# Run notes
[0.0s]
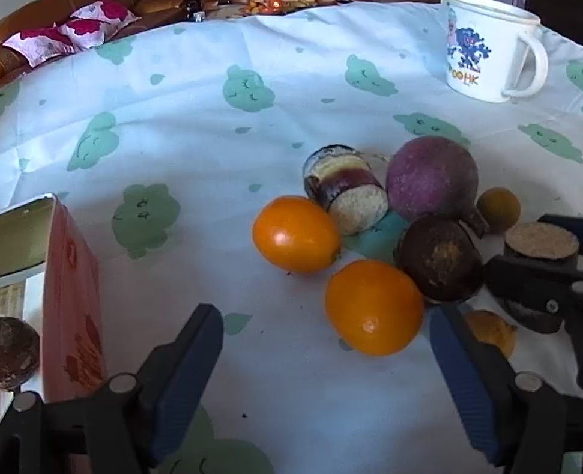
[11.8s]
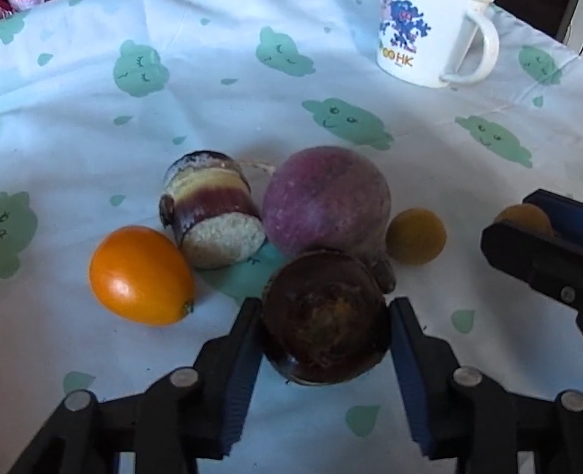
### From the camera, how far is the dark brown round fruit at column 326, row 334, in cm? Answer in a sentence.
That's 10.2 cm.

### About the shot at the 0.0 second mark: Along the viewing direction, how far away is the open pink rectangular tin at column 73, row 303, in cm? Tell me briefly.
13.5 cm.

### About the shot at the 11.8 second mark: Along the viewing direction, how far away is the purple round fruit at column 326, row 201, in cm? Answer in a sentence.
That's 12.2 cm.

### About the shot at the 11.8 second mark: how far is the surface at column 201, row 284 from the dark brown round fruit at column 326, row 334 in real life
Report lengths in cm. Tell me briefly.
roughly 6.5 cm

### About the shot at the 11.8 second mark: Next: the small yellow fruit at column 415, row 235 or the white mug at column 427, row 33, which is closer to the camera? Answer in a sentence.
The small yellow fruit is closest.

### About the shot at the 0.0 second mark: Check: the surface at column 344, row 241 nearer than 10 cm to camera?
No

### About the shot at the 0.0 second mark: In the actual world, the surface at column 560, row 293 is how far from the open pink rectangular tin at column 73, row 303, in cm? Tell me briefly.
About 18.9 cm apart.

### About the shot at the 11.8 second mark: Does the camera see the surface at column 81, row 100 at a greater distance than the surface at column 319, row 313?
Yes

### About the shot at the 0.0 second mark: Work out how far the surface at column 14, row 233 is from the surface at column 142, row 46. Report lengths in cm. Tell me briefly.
Around 22.8 cm.

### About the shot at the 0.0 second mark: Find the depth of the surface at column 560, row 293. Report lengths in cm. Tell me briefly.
10.2 cm.

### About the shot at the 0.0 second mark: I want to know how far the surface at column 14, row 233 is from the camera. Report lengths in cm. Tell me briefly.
16.4 cm, roughly.

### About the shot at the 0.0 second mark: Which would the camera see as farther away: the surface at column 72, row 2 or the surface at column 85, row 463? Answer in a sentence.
The surface at column 72, row 2 is further.

